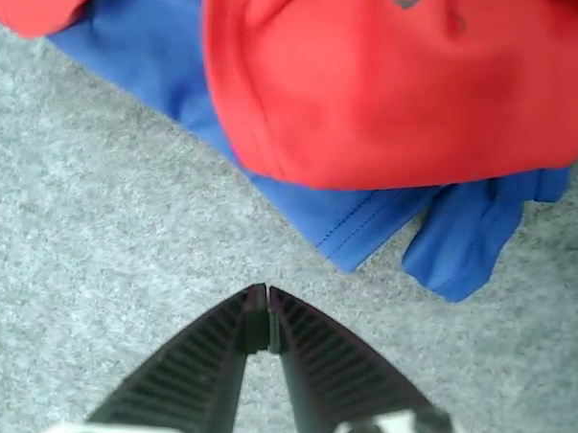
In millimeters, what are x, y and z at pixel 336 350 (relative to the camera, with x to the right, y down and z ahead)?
(11, 30, 96)

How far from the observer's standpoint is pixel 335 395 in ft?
0.272

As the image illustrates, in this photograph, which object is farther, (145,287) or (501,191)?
(145,287)

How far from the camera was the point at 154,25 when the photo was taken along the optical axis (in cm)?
17.6

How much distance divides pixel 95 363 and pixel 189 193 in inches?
4.39

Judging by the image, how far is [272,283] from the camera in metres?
0.219

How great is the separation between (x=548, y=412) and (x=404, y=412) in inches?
7.50

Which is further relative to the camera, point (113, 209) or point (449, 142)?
point (113, 209)

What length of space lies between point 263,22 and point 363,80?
1.65 inches

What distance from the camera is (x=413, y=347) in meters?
0.218

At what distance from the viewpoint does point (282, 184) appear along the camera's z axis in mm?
187

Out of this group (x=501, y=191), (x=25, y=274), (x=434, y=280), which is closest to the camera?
(x=501, y=191)

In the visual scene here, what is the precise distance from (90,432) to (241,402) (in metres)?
0.178

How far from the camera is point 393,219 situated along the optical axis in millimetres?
173

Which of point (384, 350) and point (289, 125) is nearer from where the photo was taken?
point (289, 125)

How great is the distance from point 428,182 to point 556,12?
0.059m

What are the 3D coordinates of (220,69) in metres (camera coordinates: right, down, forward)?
(-0.022, -0.049, 0.144)

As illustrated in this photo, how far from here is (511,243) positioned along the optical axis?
20.3 centimetres

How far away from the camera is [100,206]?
0.221 m

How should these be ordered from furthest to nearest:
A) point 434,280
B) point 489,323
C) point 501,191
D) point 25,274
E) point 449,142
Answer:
point 25,274
point 489,323
point 434,280
point 501,191
point 449,142

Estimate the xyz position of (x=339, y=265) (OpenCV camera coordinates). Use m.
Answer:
(0.022, 0.021, 0.182)

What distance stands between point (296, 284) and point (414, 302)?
0.059 m

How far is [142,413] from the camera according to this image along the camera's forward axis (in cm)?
7.8
